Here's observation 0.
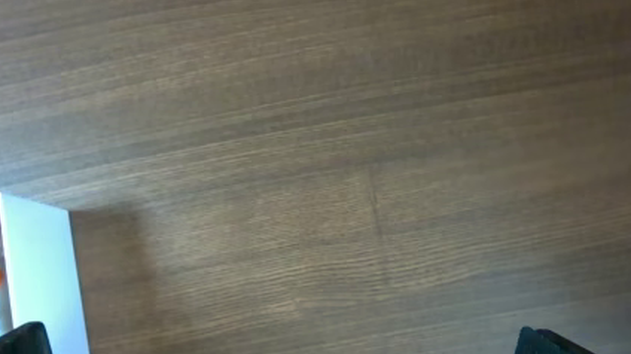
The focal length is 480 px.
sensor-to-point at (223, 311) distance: 37.4 centimeters.
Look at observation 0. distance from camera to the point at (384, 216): 39.1 centimeters.
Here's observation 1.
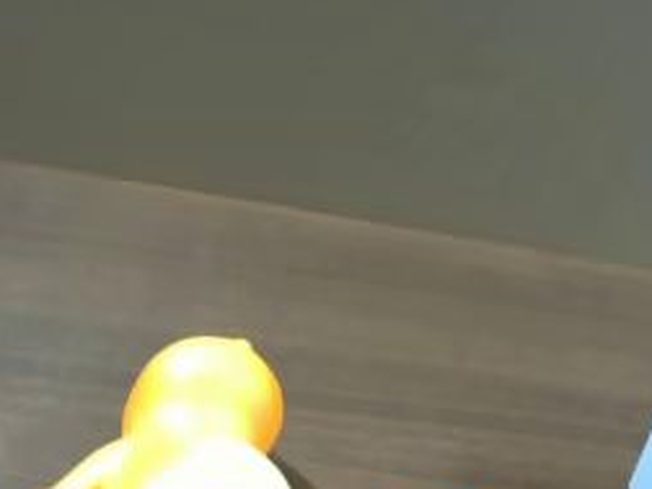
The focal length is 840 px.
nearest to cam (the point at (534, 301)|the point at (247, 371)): The point at (247, 371).
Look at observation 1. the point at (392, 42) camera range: 57.8 centimeters.
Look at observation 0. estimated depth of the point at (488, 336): 37.2 centimeters.
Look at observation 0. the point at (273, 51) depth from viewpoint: 42.1 centimeters.
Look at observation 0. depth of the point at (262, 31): 42.4 centimeters.
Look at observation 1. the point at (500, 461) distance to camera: 39.1 centimeters.
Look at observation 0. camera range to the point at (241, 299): 37.6 centimeters.
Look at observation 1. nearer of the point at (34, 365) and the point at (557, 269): The point at (34, 365).
